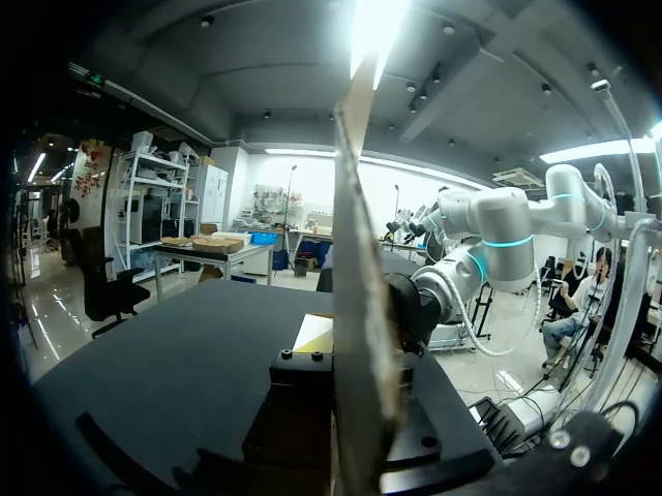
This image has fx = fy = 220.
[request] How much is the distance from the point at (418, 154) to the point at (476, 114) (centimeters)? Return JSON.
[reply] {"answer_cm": 170.5}
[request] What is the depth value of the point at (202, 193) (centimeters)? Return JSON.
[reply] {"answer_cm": 313.8}
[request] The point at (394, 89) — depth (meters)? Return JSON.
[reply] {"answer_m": 2.639}
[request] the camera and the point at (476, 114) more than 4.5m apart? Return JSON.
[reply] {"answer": false}
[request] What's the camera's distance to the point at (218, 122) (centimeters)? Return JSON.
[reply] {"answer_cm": 312.9}
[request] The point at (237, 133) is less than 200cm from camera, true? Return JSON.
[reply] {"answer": false}
